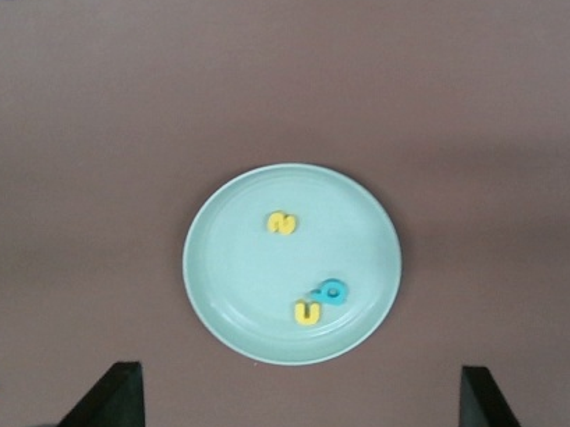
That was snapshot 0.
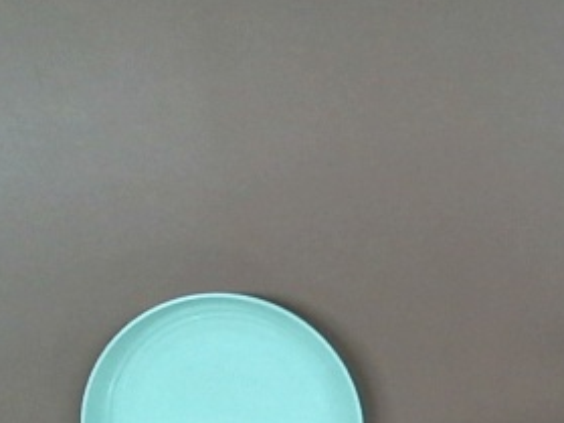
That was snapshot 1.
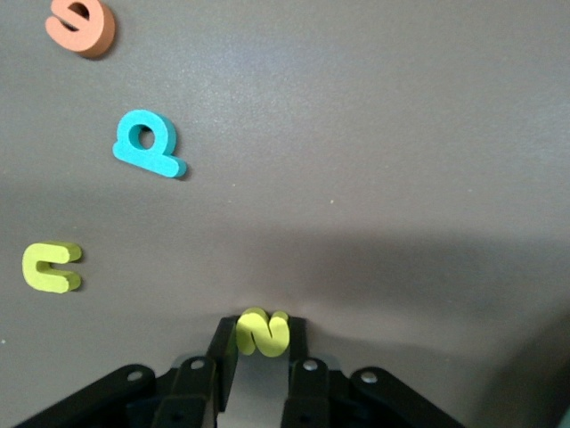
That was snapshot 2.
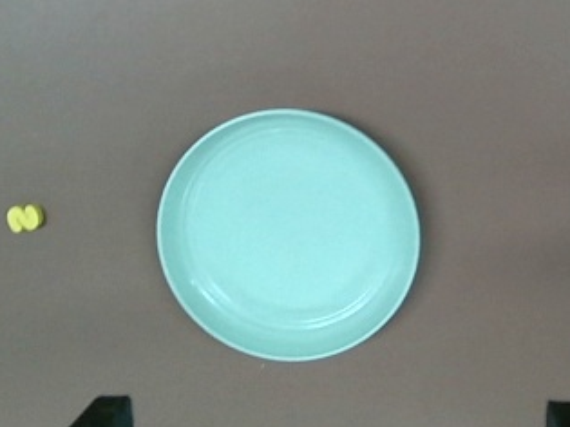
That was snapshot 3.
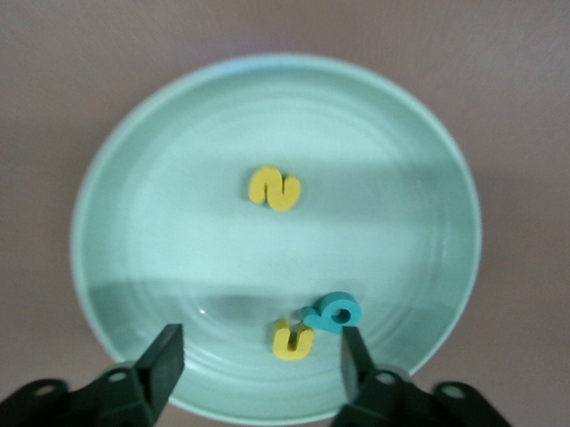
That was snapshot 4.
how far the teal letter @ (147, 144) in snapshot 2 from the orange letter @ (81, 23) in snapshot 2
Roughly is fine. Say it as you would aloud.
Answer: Six centimetres.
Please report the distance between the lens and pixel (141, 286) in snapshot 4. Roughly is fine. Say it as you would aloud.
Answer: Nineteen centimetres.
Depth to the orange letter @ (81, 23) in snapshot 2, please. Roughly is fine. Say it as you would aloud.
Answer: Fifteen centimetres.
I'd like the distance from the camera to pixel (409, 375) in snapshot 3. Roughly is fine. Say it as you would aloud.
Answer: Fifty-eight centimetres.
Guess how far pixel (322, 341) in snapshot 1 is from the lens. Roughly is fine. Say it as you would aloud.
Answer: Fifty-three centimetres.
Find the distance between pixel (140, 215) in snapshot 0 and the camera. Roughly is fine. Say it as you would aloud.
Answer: Fifty-two centimetres.
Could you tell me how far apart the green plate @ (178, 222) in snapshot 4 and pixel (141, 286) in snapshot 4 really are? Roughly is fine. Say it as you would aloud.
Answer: Four centimetres.
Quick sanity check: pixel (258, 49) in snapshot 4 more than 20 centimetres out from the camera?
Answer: No.
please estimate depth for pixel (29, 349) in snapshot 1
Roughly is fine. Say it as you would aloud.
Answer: Fifty-eight centimetres.
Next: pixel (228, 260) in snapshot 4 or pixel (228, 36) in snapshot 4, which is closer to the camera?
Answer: Pixel (228, 36) in snapshot 4.
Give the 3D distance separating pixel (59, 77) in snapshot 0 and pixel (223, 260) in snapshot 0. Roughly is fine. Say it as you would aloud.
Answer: Twenty-two centimetres.
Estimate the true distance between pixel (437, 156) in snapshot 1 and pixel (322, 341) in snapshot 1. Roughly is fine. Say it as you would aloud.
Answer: Fifteen centimetres.
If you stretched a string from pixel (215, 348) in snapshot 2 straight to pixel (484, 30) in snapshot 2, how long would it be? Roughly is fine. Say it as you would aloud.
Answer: Sixteen centimetres.
